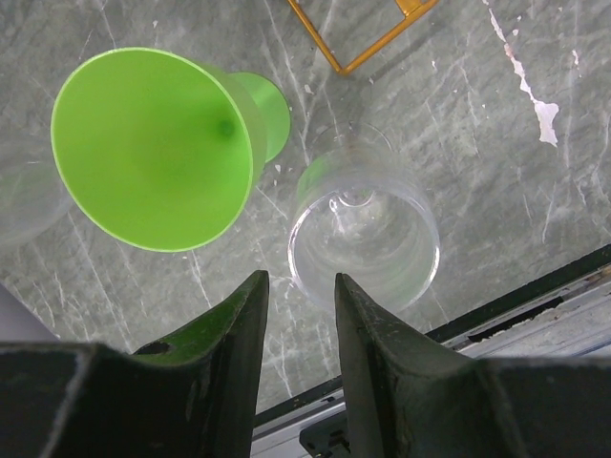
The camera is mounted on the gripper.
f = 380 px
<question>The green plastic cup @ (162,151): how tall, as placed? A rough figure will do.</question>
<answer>About 165 millimeters</answer>
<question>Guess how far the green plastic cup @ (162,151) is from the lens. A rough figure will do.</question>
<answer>About 215 millimeters</answer>
